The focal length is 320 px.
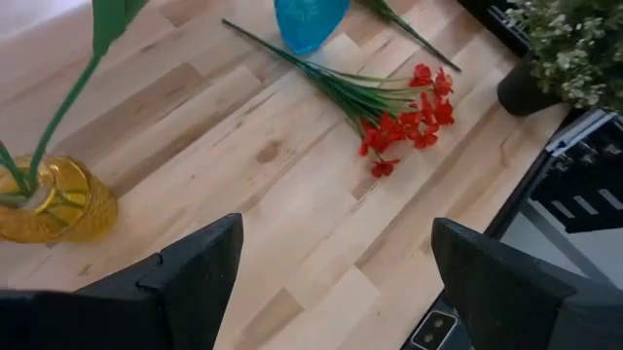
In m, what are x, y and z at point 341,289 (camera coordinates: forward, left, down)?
(0.337, -0.030, 0.119)

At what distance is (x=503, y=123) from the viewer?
0.448 metres

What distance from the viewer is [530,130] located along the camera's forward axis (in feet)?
1.492

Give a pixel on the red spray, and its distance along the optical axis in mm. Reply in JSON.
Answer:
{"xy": [404, 111], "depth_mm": 384}

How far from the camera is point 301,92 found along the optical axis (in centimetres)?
39.7

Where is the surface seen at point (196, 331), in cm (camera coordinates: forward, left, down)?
(7.3, 2.8, 3.6)

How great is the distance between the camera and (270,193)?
1.152 ft

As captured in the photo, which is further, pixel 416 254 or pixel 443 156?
pixel 443 156

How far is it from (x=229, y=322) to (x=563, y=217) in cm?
65.1

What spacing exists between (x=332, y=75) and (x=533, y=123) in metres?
0.310

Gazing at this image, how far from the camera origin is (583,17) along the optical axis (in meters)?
0.308

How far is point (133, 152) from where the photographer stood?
335 mm

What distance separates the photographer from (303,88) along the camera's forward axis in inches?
15.70

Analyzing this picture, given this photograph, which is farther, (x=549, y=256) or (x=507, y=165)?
(x=549, y=256)

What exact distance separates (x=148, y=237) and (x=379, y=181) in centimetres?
26.0

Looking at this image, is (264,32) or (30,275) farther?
(264,32)

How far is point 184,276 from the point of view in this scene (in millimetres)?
67

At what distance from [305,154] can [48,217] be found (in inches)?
9.52
